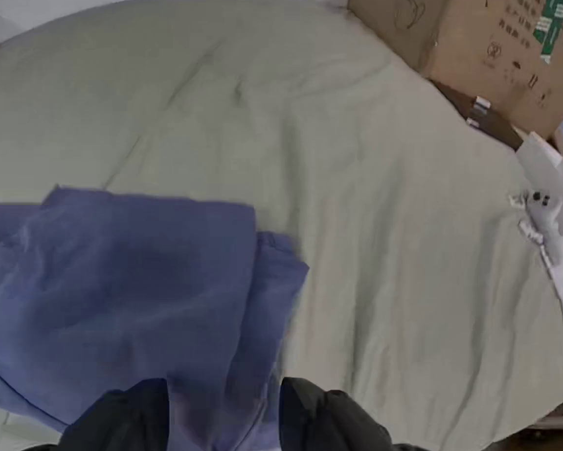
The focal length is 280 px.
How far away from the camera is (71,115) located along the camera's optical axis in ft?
0.865

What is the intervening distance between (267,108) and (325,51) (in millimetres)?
259

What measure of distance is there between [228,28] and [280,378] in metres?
0.589

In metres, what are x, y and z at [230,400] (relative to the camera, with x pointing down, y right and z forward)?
(0.117, -0.031, 0.159)

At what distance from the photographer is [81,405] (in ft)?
0.404

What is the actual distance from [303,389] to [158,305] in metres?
0.118

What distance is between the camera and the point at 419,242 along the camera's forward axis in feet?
0.774

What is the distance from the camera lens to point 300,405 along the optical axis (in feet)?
0.323

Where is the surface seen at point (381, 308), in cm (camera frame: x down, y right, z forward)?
(5.8, 7.6, 19.3)

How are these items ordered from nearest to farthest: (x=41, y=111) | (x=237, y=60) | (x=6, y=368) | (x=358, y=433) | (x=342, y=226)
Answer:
1. (x=358, y=433)
2. (x=6, y=368)
3. (x=342, y=226)
4. (x=41, y=111)
5. (x=237, y=60)

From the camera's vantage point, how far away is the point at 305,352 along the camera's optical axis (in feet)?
0.542

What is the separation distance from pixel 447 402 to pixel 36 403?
30.9cm

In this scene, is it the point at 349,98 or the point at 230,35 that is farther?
the point at 230,35

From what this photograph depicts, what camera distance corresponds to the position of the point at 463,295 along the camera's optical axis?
21.6 centimetres

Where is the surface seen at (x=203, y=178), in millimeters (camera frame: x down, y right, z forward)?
(-41, -65, 229)

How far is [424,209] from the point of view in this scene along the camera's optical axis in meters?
0.262

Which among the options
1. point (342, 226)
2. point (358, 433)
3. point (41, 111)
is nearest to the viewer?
point (358, 433)

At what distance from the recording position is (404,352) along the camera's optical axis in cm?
17.8

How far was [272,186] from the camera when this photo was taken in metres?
0.236

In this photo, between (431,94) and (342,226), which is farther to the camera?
(431,94)

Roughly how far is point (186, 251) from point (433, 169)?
0.290 m

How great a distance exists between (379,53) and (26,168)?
656 mm

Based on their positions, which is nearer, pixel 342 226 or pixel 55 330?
pixel 55 330
